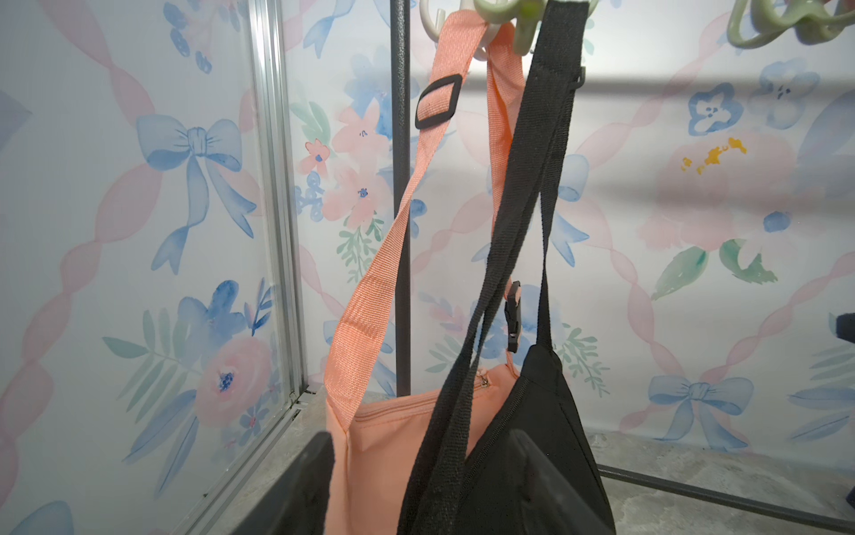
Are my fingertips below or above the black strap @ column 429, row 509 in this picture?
above

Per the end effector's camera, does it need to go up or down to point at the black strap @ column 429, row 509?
down

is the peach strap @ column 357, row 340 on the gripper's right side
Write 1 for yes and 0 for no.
0

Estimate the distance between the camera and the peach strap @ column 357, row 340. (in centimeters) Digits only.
20.8

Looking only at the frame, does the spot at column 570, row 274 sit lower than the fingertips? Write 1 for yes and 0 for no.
0

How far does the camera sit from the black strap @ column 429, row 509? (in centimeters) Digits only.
14.5

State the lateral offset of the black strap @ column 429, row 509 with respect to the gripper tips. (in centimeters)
right by 0.4

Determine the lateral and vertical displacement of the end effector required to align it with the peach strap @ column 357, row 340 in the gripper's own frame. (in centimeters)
left by 4.4 and down by 4.6

